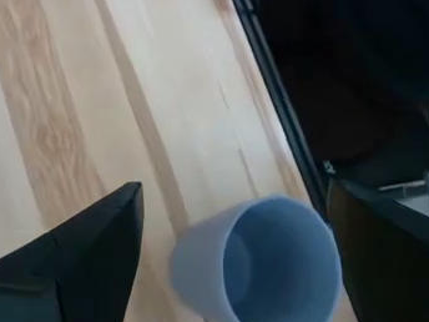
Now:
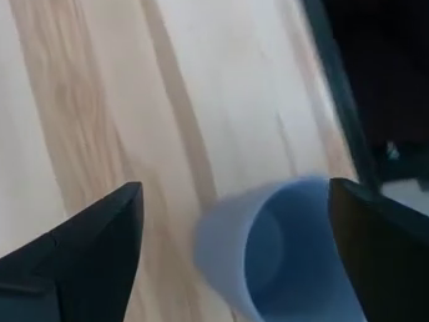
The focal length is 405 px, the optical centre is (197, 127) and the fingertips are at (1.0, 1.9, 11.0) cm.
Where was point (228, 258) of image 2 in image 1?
[206, 275]
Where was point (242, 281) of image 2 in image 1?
[223, 293]
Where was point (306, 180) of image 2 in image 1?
[269, 199]
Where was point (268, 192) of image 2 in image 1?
[239, 211]
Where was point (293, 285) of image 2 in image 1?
[264, 297]
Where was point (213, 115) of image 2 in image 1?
[182, 150]
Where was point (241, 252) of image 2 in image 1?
[219, 266]
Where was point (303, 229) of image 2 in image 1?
[267, 246]
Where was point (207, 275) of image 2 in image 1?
[184, 296]
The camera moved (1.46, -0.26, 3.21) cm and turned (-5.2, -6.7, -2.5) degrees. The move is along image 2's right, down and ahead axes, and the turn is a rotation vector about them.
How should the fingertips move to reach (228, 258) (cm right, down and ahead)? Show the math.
Same point in image 1: (206, 275)
Lens distortion: small
With the camera's turn undone = (206, 275) rotated by (5.2, 6.7, 2.5) degrees = (247, 237)
Parallax in y = 237 - 258 = -21 px
Pixels from centre = 237 - 127 = 110 px
Depth = (focal length * move down - pixels from centre * move ahead) / parallax = (405 * (-0.26) - 110 * 3.21) / (-21) = (-105.3 - 353.1) / (-21) = -458.4 / (-21) = 21.8 cm
Right of the camera = (x - centre x) * depth / focal length = (228 - 197) * 21.8 / 405 = 1.7 cm
Down from the camera = (y - centre y) * depth / focal length = (258 - 127) * 21.8 / 405 = 7.1 cm
Offset = (right, down, depth) - fingertips = (1.7, 7.1, 21.8) - (1.0, 1.9, 11.0) = (0.7, 5.2, 10.8) cm
Between the fingers? no
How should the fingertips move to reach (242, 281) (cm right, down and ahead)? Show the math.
Same point in image 1: (223, 293)
Lens distortion: small
With the camera's turn undone = (223, 293) rotated by (5.2, 6.7, 2.5) degrees = (263, 255)
Parallax in y = 255 - 281 = -26 px
Pixels from centre = 255 - 127 = 128 px
Depth = (focal length * move down - pixels from centre * move ahead) / parallax = (405 * (-0.26) - 128 * 3.21) / (-26) = (-105.3 - 410.88) / (-26) = -516.18 / (-26) = 19.9 cm
Right of the camera = (x - centre x) * depth / focal length = (242 - 197) * 19.9 / 405 = 2.2 cm
Down from the camera = (y - centre y) * depth / focal length = (281 - 127) * 19.9 / 405 = 7.6 cm
Offset = (right, down, depth) - fingertips = (2.2, 7.6, 19.9) - (1.0, 1.9, 11.0) = (1.2, 5.7, 8.9) cm
Between the fingers? no
